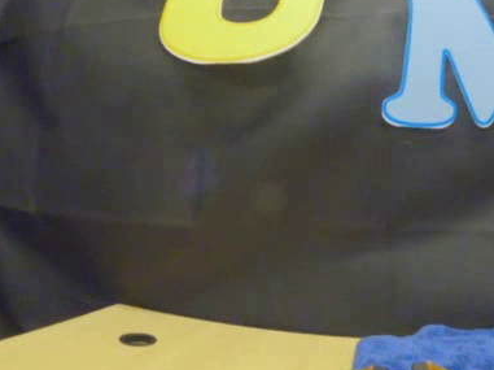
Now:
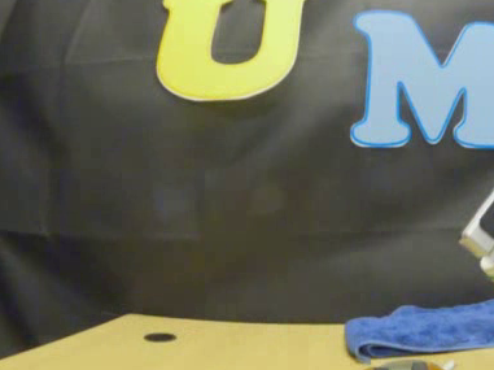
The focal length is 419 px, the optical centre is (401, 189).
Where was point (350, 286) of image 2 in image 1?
[373, 292]
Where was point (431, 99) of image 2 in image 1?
[482, 73]
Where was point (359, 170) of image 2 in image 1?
[391, 155]
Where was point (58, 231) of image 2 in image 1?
[47, 209]
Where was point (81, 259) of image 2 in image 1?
[68, 241]
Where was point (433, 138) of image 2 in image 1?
[484, 120]
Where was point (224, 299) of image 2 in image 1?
[221, 298]
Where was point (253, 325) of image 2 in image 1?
[251, 331]
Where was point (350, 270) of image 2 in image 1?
[371, 276]
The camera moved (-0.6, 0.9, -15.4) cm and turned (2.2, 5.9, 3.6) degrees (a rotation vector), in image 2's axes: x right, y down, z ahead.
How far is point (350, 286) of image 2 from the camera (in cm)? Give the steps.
In image 1: (373, 292)
Lens distortion: too large to triangulate
Depth ≈ 80.2 cm
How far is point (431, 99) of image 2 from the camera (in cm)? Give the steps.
In image 1: (482, 73)
Lens distortion: too large to triangulate
Depth ≈ 85.4 cm
